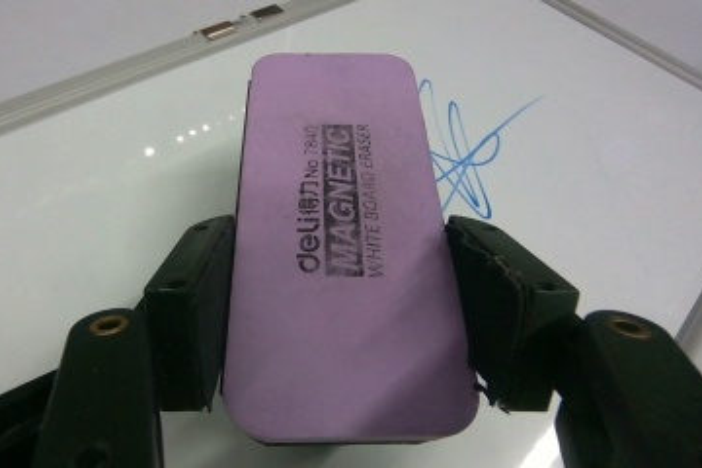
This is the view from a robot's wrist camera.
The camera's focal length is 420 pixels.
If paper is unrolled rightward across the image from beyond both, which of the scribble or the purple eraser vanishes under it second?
The scribble.
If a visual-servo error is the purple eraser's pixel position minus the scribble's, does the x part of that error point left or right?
Left.
